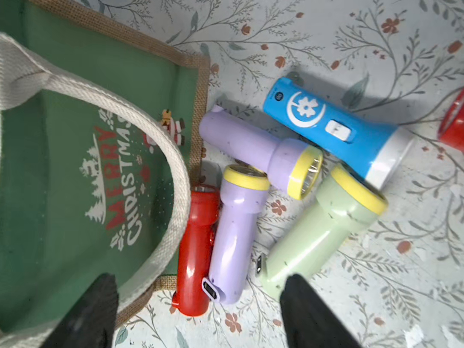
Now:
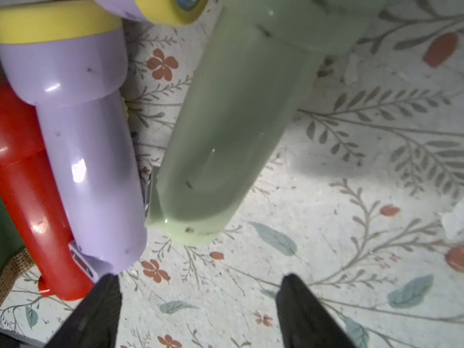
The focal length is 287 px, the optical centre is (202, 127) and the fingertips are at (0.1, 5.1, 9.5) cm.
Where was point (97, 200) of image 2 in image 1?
[232, 259]
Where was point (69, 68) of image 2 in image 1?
[249, 198]
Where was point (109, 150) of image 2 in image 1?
[247, 237]
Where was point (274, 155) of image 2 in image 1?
[324, 269]
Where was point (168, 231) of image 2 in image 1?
[264, 285]
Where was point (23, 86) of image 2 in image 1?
[225, 196]
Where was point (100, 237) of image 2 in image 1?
[226, 278]
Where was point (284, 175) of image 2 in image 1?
[327, 283]
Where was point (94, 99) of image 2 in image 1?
[252, 213]
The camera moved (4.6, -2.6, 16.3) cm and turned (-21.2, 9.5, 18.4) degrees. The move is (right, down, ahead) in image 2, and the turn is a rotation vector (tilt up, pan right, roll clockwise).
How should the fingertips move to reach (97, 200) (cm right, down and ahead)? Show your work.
Same point in image 1: (232, 259)
Lens distortion: small
With the camera's turn undone = (232, 259) rotated by (21.2, -9.5, -18.4) degrees = (204, 138)
Parallax in x = 204 - 97 = 107 px
Pixels from centre = 204 - 202 = 2 px
Depth = (focal length * move right - pixels from centre * move ahead) / parallax = (287 * 4.6 - 2 * 16.3) / 107 = (1320.2 - 32.6) / 107 = 1287.6 / 107 = 12.0 cm
Right of the camera: about -4.4 cm
Down from the camera: about 2.9 cm
From the fingertips = (right, down, depth) - fingertips = (-4.4, 2.9, 12.0) - (0.1, 5.1, 9.5) = (-4.5, -2.2, 2.5) cm
Between the fingers? no
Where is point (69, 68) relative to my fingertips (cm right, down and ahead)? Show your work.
Same point in image 1: (249, 198)
Lens distortion: small
With the camera's turn undone = (249, 198) rotated by (21.2, -9.5, -18.4) degrees = (203, 81)
Parallax in x = 203 - 69 = 134 px
Pixels from centre = 203 - 202 = 1 px
Depth = (focal length * move right - pixels from centre * move ahead) / parallax = (287 * 4.6 - 1 * 16.3) / 134 = (1320.2 - 16.3) / 134 = 1303.9 / 134 = 9.7 cm
Right of the camera: about -4.5 cm
Down from the camera: about -1.8 cm
From the fingertips = (right, down, depth) - fingertips = (-4.5, -1.8, 9.7) - (0.1, 5.1, 9.5) = (-4.6, -6.9, 0.2) cm
Between the fingers? no
